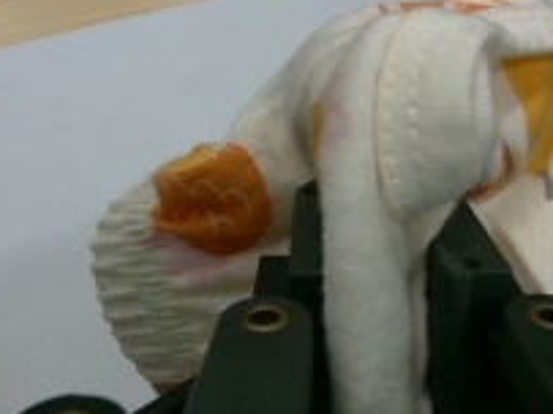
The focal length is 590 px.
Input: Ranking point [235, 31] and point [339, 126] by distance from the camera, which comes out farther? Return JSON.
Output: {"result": "point [235, 31]"}
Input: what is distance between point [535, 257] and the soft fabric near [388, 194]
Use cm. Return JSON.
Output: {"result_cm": 4.8}
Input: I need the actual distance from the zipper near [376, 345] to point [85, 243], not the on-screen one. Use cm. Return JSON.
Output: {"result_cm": null}
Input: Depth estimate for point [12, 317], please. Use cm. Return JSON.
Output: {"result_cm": 26.1}
